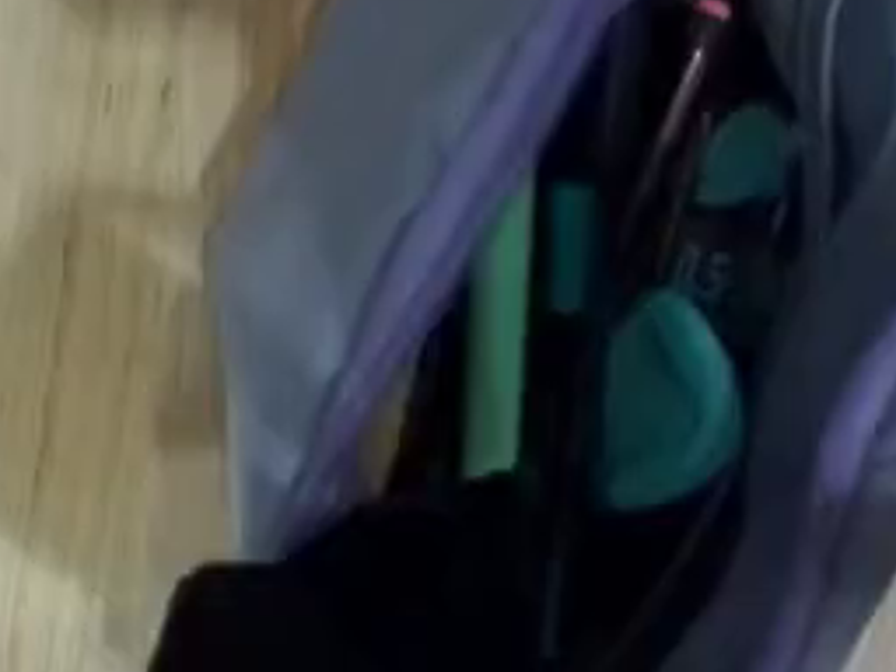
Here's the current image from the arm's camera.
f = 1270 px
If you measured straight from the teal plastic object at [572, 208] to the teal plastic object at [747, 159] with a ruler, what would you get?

1.6 inches

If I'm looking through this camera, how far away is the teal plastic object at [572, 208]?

8.5 inches

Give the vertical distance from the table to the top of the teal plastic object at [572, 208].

1.7 inches

